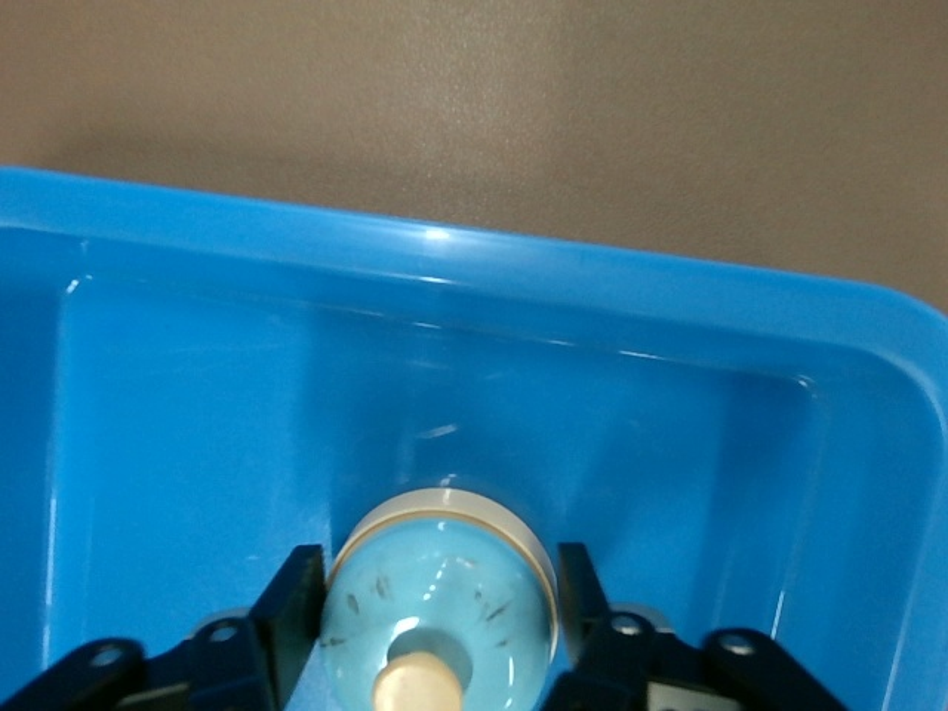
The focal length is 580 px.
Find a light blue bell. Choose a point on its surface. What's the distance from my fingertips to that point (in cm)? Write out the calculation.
Where the fingertips would meet: at (439, 566), depth ≈ 16.4 cm
Light blue bell: at (442, 594), depth ≈ 12.3 cm
Ahead = object depth − fingertip depth = 12.3 − 16.4 = -4.1 cm
Right of the fingertips ≈ 0.3 cm
Down from the fingertips ≈ -0.9 cm
Total distance = √(ahead² + right² + down²) = √((-4.1)² + 0.3² + (-0.9)²) = 4.2 cm
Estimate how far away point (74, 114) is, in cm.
16.3
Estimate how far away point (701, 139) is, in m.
0.15
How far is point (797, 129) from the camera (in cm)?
14.6
